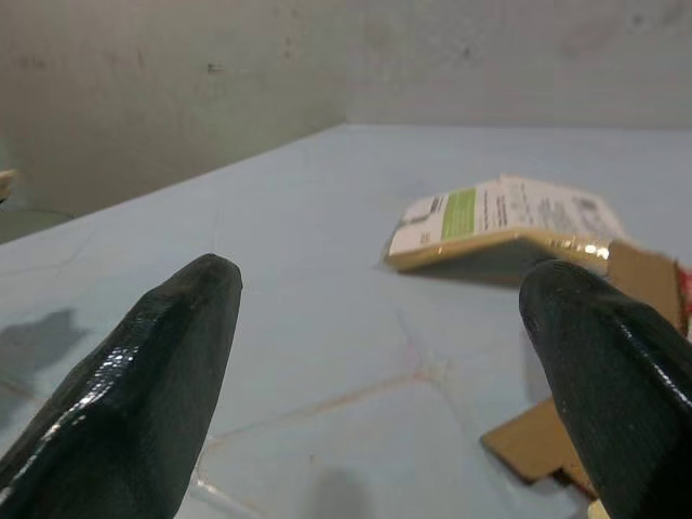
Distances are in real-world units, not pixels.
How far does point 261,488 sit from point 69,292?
0.688 ft

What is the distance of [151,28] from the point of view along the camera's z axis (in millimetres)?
960

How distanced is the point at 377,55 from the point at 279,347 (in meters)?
0.731

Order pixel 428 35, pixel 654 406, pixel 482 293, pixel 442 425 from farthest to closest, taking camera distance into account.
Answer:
pixel 428 35 > pixel 482 293 > pixel 442 425 > pixel 654 406

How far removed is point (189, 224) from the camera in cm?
39.5

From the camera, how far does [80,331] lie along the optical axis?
0.809 feet

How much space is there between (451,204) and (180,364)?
28.3 centimetres

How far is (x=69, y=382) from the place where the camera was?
0.195 ft

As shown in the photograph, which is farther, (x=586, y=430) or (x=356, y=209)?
(x=356, y=209)

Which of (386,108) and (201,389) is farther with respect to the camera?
(386,108)

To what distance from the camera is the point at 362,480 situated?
0.156m

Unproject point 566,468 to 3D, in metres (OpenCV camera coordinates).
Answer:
(0.076, 0.073, 0.148)

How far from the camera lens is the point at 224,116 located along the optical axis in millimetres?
967

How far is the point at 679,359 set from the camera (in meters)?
0.062

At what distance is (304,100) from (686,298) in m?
0.797

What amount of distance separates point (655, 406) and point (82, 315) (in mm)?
284

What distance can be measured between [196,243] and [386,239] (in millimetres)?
152

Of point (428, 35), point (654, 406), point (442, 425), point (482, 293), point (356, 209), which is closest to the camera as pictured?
point (654, 406)

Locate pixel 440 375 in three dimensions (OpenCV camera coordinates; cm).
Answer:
(4.4, 5.6, 20.1)

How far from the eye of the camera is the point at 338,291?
275mm

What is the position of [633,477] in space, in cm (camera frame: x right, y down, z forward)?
(4.3, 3.4, 6.6)

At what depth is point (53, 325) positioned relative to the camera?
25.3cm

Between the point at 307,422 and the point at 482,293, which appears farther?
the point at 482,293
